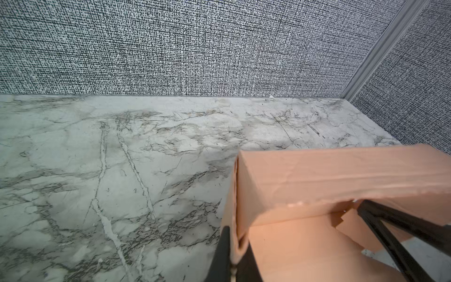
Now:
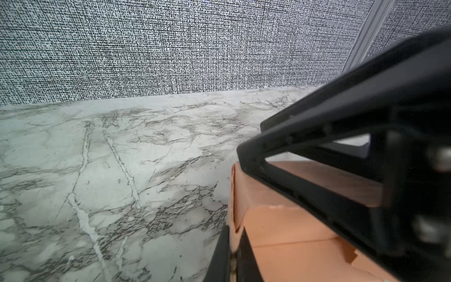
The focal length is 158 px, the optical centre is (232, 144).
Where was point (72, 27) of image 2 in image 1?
[90, 23]
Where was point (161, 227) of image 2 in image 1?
[173, 239]
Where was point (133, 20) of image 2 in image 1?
[150, 22]
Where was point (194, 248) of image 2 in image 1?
[199, 260]
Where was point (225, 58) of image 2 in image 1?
[236, 65]
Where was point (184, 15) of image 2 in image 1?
[201, 21]
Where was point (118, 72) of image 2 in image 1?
[130, 70]
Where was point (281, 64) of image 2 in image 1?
[290, 75]
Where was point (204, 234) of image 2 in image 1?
[208, 248]
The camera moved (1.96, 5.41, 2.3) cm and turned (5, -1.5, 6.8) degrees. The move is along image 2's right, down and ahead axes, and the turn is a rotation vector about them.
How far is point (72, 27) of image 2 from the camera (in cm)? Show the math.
Match in image 1: (90, 23)
Lens distortion: small, but non-square pixels can throw off triangulation
Estimated depth: about 30.2 cm
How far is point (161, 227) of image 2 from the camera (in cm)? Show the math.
Match in image 1: (173, 239)
Lens distortion: small, but non-square pixels can throw off triangulation
Estimated depth: about 16.5 cm
